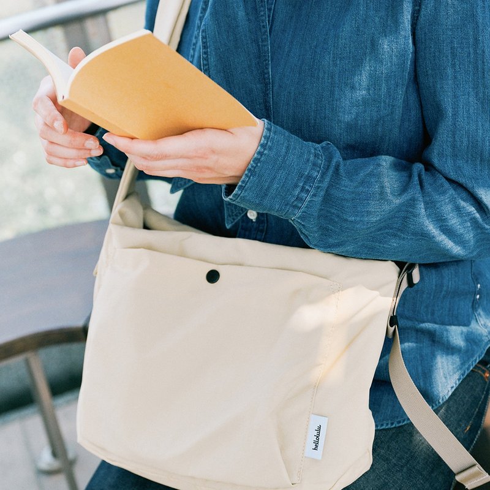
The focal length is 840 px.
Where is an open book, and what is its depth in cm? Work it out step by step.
Pixel: (141, 88)
Endpoints: (10, 37), (255, 117)
Span in pixels = √((255 - 10)² + (117 - 37)²) = 258 px
Actual span ≈ 22.1 cm
Distance from the camera = focal length · actual span / span in pixels = 840 · 22.1 / 258 = 72.0 cm
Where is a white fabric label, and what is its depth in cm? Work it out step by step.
Pixel: (316, 437)
Endpoints: (313, 458), (319, 415)
Span in pixels = √((319 - 313)² + (458 - 415)²) = 43 px
Actual span ≈ 4.5 cm
Distance from the camera = focal length · actual span / span in pixels = 840 · 4.5 / 43 = 87.9 cm
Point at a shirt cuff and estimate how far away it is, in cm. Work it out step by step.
Pixel: (278, 174)
Endpoints: (247, 207), (306, 143)
Span in pixels = √((306 - 247)² + (207 - 143)²) = 87 px
Actual span ≈ 8.6 cm
Distance from the camera = focal length · actual span / span in pixels = 840 · 8.6 / 87 = 83.0 cm
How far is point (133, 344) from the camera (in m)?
0.916
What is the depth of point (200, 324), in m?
0.899
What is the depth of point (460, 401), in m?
0.979
